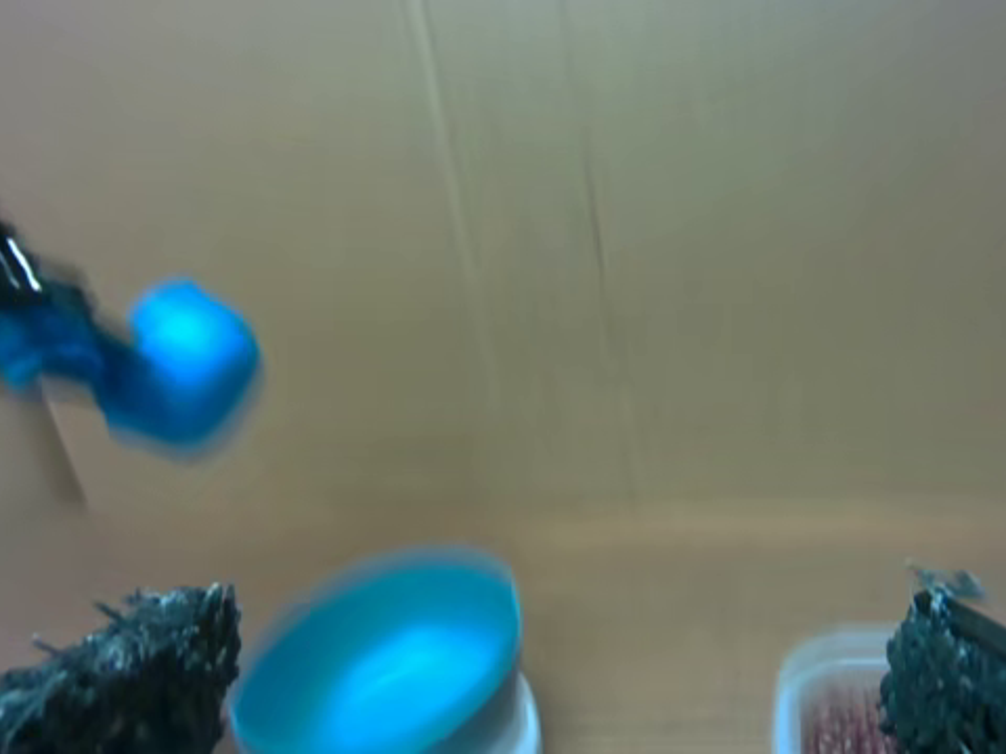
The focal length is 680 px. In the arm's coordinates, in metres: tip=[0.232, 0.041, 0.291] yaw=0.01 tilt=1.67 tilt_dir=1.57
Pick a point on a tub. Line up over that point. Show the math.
Tub: at (849, 702)
Spot straight below the gripper: below the picture
Offset right in the picture ≈ 0.108 m
Offset up in the picture ≈ 0.216 m
Picture right, in the arm's axes = (cos(yaw), sin(yaw)) = (cos(0.01), sin(0.01)) = (1.000, 0.010)
Picture up, in the arm's axes = (-sin(yaw), cos(yaw)) = (-0.010, 1.000)
Move = offset right × picture right + offset up × picture up = 0.108 × (1.000, 0.010) + 0.216 × (-0.010, 1.000) = (0.106, 0.217) m
New position = tip + move = (0.232, 0.041) + (0.106, 0.217) = (0.338, 0.258) m
Distance to move = √(0.106² + 0.217²) = 0.242 m
Lined up to begin with (within 0.02 m)? 0.242 ≥ 0.02, so no
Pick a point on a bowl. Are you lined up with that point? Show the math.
Bowl: at (378, 660)
Spot straight below the gripper: below the picture
Offset right in the picture ≈ -0.182 m
Offset up in the picture ≈ 0.298 m
Picture right, in the arm's axes = (cos(yaw), sin(yaw)) = (cos(0.01), sin(0.01)) = (1.000, 0.010)
Picture up, in the arm's axes = (-sin(yaw), cos(yaw)) = (-0.010, 1.000)
Move = offset right × picture right + offset up × picture up = -0.182 × (1.000, 0.010) + 0.298 × (-0.010, 1.000) = (-0.185, 0.296) m
New position = tip + move = (0.232, 0.041) + (-0.185, 0.296) = (0.047, 0.337) m
Distance to move = √((-0.185)² + 0.296²) = 0.349 m
Lined up (within 0.02 m)? 0.349 ≥ 0.02, so no
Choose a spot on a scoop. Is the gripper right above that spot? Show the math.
Scoop: at (181, 367)
Spot straight below the gripper: below the picture
Offset right in the picture ≈ -0.205 m
Offset up in the picture ≈ 0.243 m
Picture right, in the arm's axes = (cos(yaw), sin(yaw)) = (cos(0.01), sin(0.01)) = (1.000, 0.010)
Picture up, in the arm's axes = (-sin(yaw), cos(yaw)) = (-0.010, 1.000)
Move = offset right × picture right + offset up × picture up = -0.205 × (1.000, 0.010) + 0.243 × (-0.010, 1.000) = (-0.207, 0.241) m
New position = tip + move = (0.232, 0.041) + (-0.207, 0.241) = (0.025, 0.282) m
Distance to move = √((-0.207)² + 0.241²) = 0.318 m
Lined up (within 0.02 m)? 0.318 ≥ 0.02, so no
